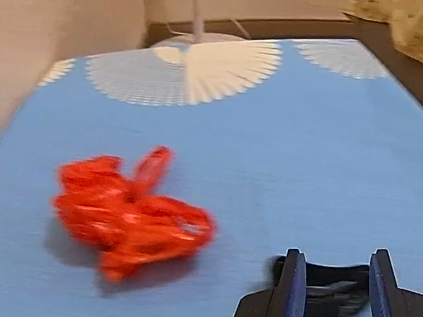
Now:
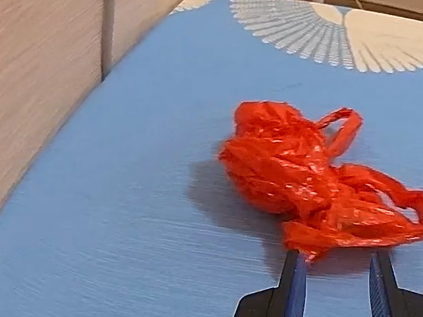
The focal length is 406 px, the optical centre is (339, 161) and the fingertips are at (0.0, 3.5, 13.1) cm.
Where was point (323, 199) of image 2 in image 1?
[122, 230]
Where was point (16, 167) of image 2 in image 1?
out of view
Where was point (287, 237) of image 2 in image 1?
[102, 264]
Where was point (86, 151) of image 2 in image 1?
out of view
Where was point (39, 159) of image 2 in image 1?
out of view
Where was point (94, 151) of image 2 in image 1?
out of view
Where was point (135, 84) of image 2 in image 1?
[7, 162]
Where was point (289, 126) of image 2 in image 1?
[90, 178]
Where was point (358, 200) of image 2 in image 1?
[150, 225]
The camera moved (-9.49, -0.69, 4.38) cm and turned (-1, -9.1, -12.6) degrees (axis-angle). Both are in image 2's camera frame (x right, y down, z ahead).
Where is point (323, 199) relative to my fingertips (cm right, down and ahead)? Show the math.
In image 1: (122, 230)
Lens distortion: too large to triangulate
Depth ~ 19.5 cm
Right of the camera = (x - centre x) * depth / focal length = (323 - 339) * 19.5 / 406 = -0.8 cm
Down from the camera = (y - centre y) * depth / focal length = (199 - 161) * 19.5 / 406 = 1.8 cm
From the fingertips = (right, down, depth) - fingertips = (-0.8, 1.8, 19.5) - (0.0, 3.5, 13.1) = (-0.8, -1.7, 6.4) cm
Between the fingers? no
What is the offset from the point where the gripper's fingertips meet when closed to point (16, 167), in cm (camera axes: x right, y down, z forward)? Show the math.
In image 1: out of view, so can't triangulate
Depth ~ 17.6 cm
Right of the camera ~ -18.3 cm
Down from the camera ~ 0.4 cm
From the fingertips = (right, down, depth) - fingertips = (-18.3, 0.4, 17.6) - (0.0, 3.5, 13.1) = (-18.3, -3.1, 4.5) cm
Between the fingers? no
